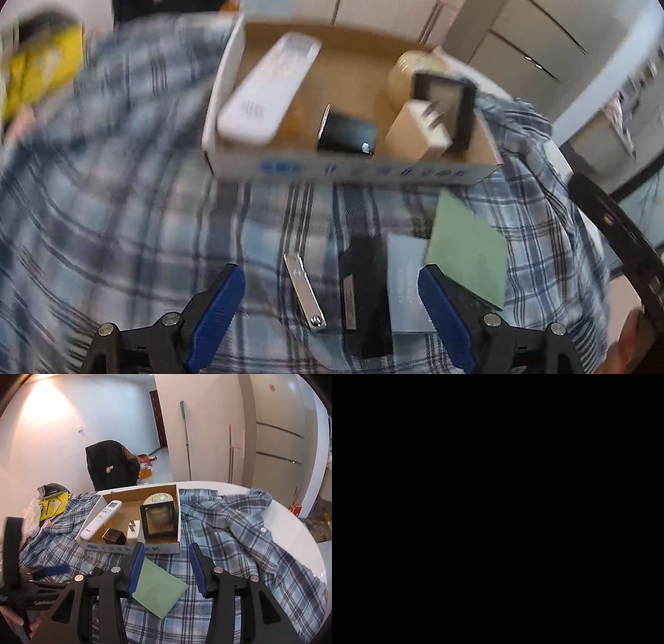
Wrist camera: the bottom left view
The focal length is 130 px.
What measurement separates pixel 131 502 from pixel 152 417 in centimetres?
416.5

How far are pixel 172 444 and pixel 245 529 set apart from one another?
146.7cm

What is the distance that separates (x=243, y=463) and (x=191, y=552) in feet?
5.128

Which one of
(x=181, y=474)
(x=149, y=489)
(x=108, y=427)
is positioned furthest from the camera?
(x=108, y=427)

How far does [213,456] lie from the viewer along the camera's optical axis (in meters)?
1.311

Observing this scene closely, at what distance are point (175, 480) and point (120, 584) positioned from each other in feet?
5.674

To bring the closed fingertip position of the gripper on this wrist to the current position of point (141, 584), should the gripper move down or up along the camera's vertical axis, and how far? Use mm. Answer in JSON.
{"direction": "down", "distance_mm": 77}

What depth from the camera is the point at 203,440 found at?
123.5 cm

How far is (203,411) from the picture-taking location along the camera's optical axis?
1008 mm

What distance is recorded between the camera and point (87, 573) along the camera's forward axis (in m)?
0.211

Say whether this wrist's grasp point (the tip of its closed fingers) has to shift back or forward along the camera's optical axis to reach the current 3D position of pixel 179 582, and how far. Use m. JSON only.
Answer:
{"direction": "forward", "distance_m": 0.049}

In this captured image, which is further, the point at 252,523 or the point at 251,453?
the point at 251,453

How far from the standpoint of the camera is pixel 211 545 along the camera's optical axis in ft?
0.759

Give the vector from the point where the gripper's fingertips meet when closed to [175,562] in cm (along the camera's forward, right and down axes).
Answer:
(8.9, 1.7, 5.3)

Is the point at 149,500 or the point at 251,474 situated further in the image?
the point at 251,474

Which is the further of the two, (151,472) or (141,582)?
(151,472)

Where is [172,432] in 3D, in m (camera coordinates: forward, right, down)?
(1.290, 0.087, -0.947)

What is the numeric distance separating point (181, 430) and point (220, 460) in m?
0.568

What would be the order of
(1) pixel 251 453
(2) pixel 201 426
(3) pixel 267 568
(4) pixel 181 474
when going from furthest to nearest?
(4) pixel 181 474 > (2) pixel 201 426 > (1) pixel 251 453 > (3) pixel 267 568

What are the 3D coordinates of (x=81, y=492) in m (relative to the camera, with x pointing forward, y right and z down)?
(1.667, -1.298, -0.309)

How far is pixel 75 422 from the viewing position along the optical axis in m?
1.197

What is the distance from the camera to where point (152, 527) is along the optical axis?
11.18 inches

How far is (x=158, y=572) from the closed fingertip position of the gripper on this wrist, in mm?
89

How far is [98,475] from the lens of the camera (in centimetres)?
134.2

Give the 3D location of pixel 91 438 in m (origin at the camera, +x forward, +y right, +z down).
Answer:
(1.587, -1.224, -1.242)

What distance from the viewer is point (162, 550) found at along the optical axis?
22.3 cm

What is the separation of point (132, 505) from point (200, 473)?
1.348 m
